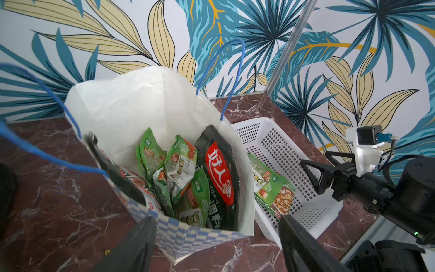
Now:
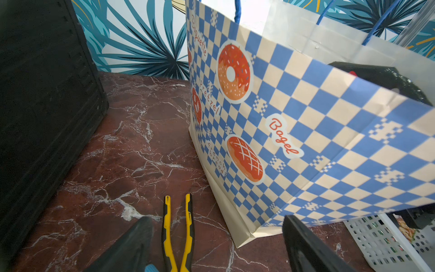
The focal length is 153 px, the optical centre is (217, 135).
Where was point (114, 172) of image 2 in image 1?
[45, 248]
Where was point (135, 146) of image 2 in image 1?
[63, 211]
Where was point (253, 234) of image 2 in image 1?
[175, 261]
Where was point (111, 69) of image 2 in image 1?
[7, 118]
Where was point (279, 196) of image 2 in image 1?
[173, 248]
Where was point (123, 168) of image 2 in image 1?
[54, 240]
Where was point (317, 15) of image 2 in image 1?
[194, 89]
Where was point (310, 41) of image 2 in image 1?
[195, 105]
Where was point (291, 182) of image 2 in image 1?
[174, 244]
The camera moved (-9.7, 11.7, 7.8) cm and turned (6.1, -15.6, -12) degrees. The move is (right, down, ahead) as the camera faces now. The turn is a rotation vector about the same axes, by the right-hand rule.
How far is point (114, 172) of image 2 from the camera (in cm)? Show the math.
Match in image 1: (45, 248)
Lens distortion: small, but non-square pixels can throw off triangulation
Depth ≈ 30.5 cm
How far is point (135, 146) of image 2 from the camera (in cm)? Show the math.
Match in image 1: (63, 211)
Lens distortion: small, but non-square pixels can throw off triangulation
Depth ≈ 35.2 cm
